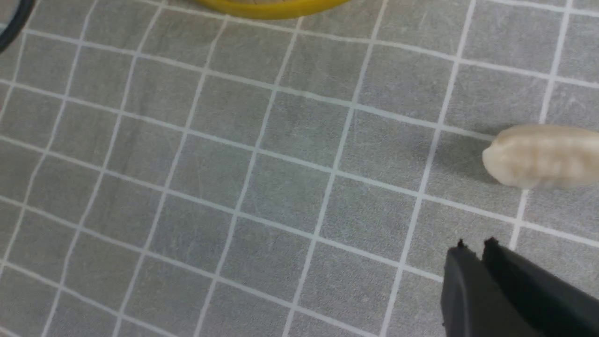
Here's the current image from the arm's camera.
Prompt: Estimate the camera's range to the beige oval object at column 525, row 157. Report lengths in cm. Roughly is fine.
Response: 20

